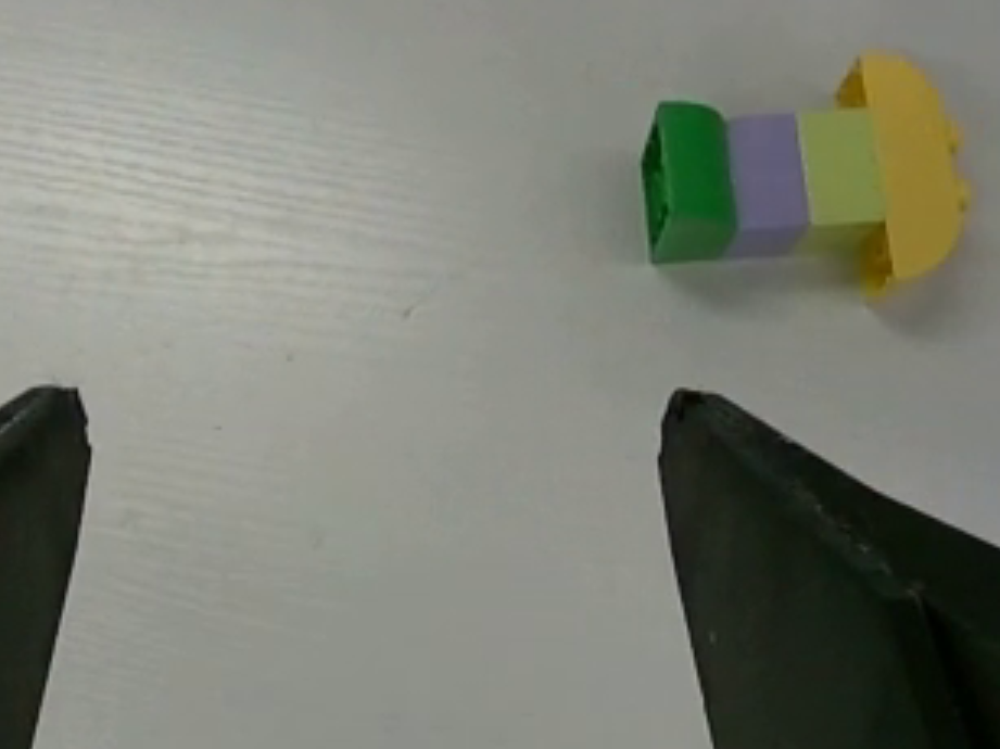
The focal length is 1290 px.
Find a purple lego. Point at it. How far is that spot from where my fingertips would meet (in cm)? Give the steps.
Where the fingertips would meet: pixel (367, 419), depth ≈ 14.9 cm
Purple lego: pixel (763, 161), depth ≈ 33.5 cm
Ahead = object depth - fingertip depth = 33.5 - 14.9 = 18.6 cm
Right of the fingertips ≈ 10.4 cm
Down from the fingertips ≈ -4.1 cm
Straight-line distance = √(ahead² + right² + down²) = √(18.6² + 10.4² + (-4.1)²) = 21.7 cm
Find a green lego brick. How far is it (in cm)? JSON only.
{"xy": [692, 219], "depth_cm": 32.3}
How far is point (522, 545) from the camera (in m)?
0.347
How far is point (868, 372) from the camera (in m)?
0.349
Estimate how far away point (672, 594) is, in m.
0.340
